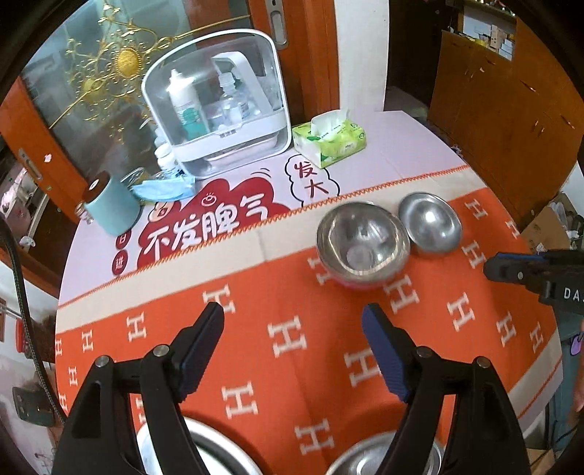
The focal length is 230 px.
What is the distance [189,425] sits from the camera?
0.695 feet

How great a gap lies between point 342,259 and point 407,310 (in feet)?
0.400

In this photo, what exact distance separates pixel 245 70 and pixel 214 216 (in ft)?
0.919

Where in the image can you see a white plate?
[204,449]

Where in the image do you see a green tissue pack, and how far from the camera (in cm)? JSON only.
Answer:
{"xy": [330, 137], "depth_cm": 40.5}

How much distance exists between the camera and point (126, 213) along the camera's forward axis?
408 millimetres

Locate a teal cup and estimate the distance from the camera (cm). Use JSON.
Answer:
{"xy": [109, 204], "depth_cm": 36.0}

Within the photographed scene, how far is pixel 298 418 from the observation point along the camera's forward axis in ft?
0.747

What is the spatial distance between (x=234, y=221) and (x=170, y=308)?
0.628 ft

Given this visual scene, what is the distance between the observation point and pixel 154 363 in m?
0.065

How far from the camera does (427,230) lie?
30.6 cm

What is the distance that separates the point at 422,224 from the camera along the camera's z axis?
1.008 ft

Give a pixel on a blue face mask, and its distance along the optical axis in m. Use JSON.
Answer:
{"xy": [164, 188], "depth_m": 0.427}

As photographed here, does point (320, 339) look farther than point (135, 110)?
No

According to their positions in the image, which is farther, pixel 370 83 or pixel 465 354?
pixel 370 83

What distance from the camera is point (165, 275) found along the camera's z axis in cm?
35.7

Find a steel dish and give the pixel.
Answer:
(369,456)

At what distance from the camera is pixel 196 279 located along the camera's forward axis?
34.6cm

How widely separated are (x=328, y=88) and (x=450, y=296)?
551 mm

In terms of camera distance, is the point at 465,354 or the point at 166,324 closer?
the point at 465,354

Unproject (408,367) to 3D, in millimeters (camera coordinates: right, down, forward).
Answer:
(44, 44, 66)

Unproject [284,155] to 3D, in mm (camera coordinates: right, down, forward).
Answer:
(-13, -207, 477)

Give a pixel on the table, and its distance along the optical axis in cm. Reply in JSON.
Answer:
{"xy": [401, 139], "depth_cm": 47.1}
